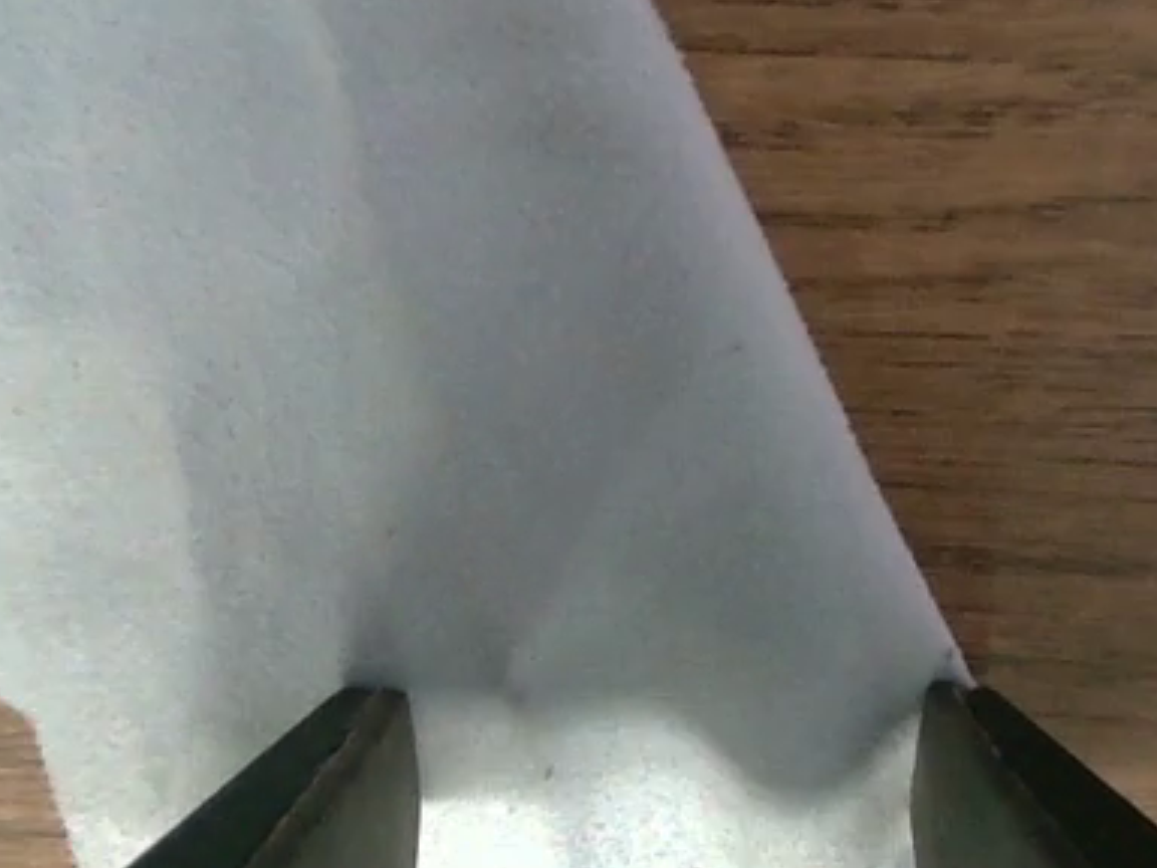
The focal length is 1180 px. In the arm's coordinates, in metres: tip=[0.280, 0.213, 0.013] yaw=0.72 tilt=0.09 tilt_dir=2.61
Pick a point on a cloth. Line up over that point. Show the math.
Cloth: pixel (239, 296)
Going straight down, the gripper lands at: (664, 759)
Offset right in the image ≈ -0.030 m
Offset up in the image ≈ 0.038 m
Image right, in the arm's axes = (cos(yaw), sin(yaw)) = (cos(0.72), sin(0.72)) = (0.752, 0.659)
Image up, in the arm's axes = (-sin(yaw), cos(yaw)) = (-0.659, 0.752)
Move = offset right * image right + offset up * image up = -0.030 * (0.752, 0.659) + 0.038 * (-0.659, 0.752) = (-0.048, 0.009) m
New position = tip + move = (0.280, 0.213) + (-0.048, 0.009) = (0.232, 0.222) m
Length of the move = sqrt((-0.048)^2 + 0.009^2) = 0.049 m
Lined up to begin with (within 0.02 m)? 0.049 >= 0.02, so no
